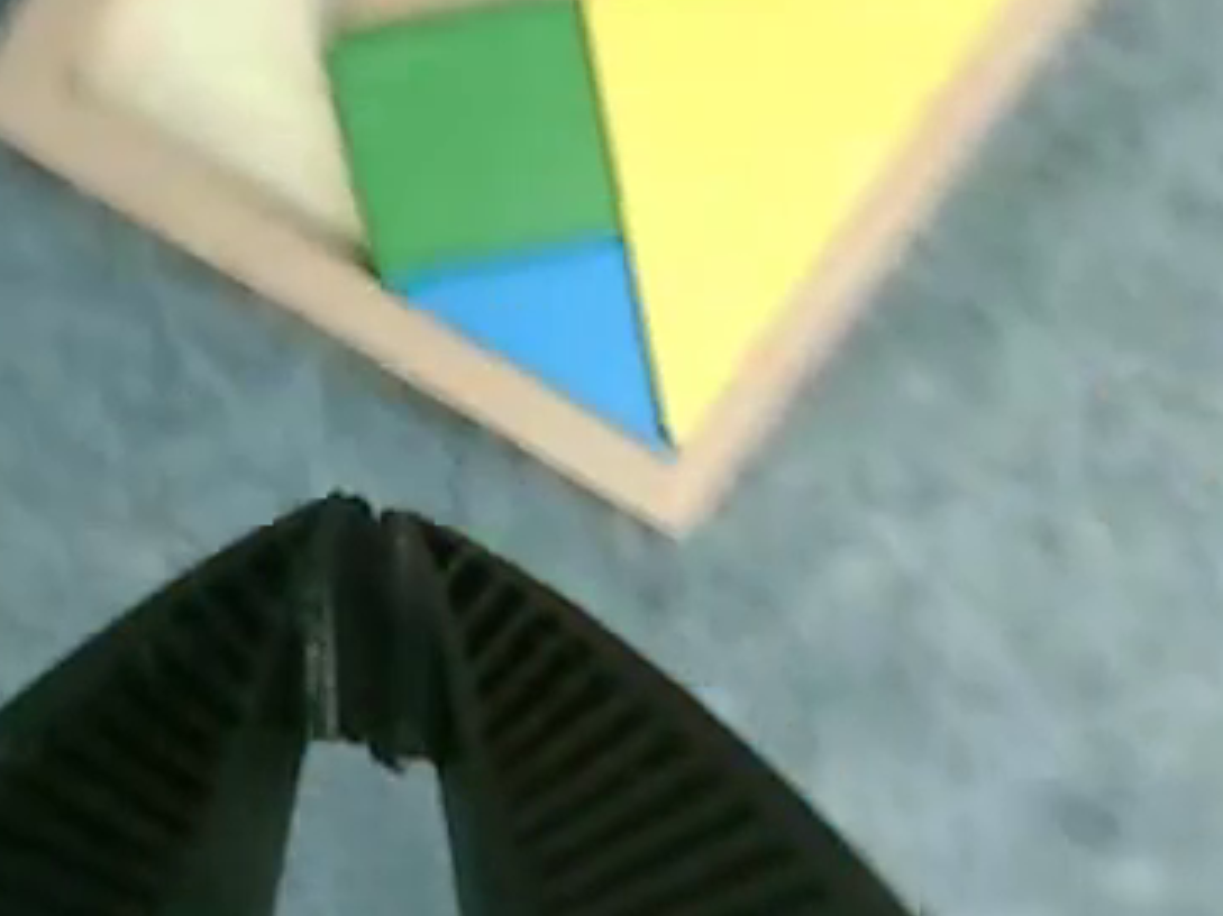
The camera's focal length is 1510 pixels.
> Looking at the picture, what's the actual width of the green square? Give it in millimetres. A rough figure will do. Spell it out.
Thirty-four millimetres
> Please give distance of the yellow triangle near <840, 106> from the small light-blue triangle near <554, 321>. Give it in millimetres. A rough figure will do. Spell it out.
Fifty millimetres
